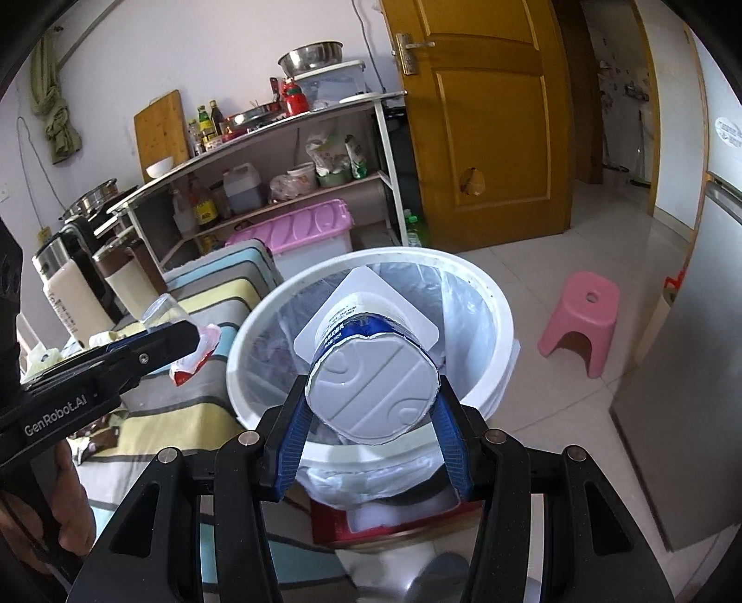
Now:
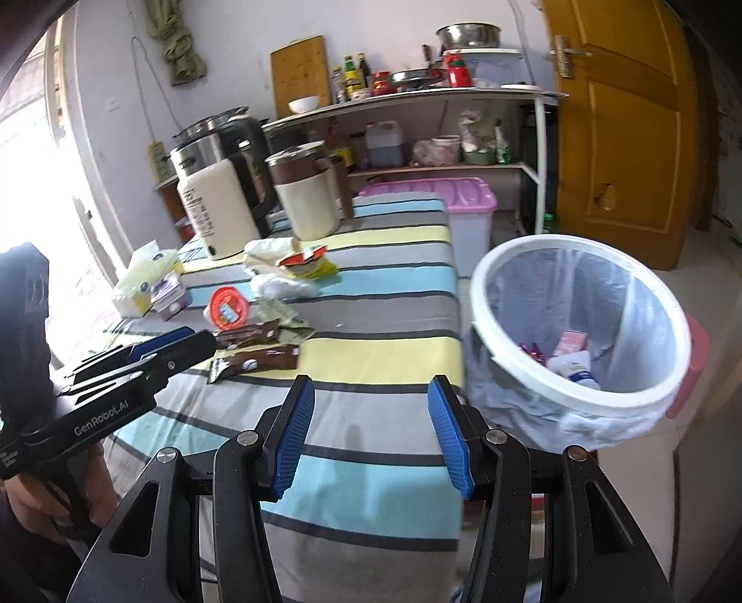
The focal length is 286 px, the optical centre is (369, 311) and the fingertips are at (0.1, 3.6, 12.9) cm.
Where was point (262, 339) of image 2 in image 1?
[100, 424]
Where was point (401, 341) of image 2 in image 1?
[175, 412]
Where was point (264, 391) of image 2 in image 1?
[103, 467]
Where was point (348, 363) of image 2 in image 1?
[143, 437]
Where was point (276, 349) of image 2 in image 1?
[106, 432]
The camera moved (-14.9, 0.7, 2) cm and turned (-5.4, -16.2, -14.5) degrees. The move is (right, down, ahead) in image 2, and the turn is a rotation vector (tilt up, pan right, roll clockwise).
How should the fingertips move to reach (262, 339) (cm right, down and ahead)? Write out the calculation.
Match in image 1: (100, 424)
Lens distortion: too large to triangulate
Depth ≈ 24.8 cm
Right of the camera ≈ -9.8 cm
Down from the camera ≈ 2.5 cm
From the fingertips = (right, down, depth) − fingertips = (-9.8, 2.5, 24.8) − (0.1, 3.6, 12.9) = (-9.9, -1.1, 11.9) cm
Between the fingers? no
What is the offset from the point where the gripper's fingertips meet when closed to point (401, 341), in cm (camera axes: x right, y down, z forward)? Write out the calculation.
Match in image 1: (175, 412)
Lens distortion: too large to triangulate
Depth ≈ 22.5 cm
Right of the camera = (x − centre x) × depth ÷ focal length = (401 − 369) × 22.5 ÷ 286 = 2.5 cm
Down from the camera = (y − centre y) × depth ÷ focal length = (341 − 311) × 22.5 ÷ 286 = 2.4 cm
From the fingertips = (right, down, depth) − fingertips = (2.5, 2.4, 22.5) − (0.1, 3.6, 12.9) = (2.4, -1.2, 9.6) cm
Between the fingers? no
